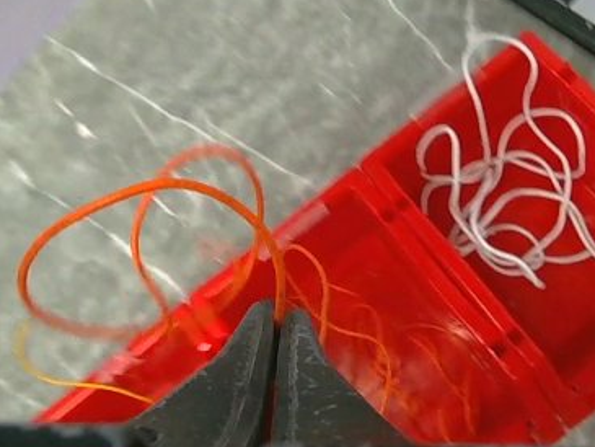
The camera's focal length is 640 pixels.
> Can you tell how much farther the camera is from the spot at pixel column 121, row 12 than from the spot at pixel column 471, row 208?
The gap is 12.2 cm.
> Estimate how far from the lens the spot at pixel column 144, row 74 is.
That's 49.3 cm.
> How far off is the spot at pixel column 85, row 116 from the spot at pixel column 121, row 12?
~9.0 cm
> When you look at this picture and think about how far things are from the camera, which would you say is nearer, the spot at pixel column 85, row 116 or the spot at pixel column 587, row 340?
The spot at pixel column 587, row 340 is the nearer one.
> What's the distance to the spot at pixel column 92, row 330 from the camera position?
Around 45.0 cm.
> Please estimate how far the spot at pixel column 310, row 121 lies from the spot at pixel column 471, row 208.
I'd say 13.1 cm.
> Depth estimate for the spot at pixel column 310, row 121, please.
It's about 45.2 cm away.
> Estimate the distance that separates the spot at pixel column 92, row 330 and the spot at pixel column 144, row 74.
They're about 19.6 cm apart.
